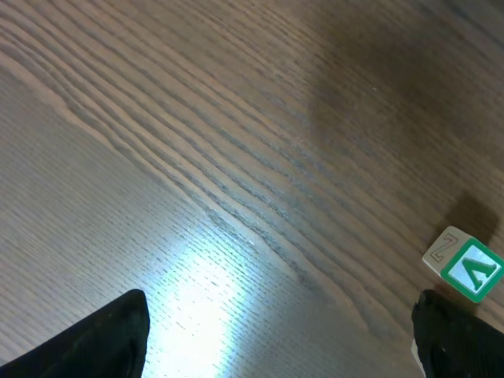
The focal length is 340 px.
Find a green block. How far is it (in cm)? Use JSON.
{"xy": [476, 269], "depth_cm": 20.0}
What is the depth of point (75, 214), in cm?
24.5
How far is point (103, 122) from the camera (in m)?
0.235
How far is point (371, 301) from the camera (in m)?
0.238
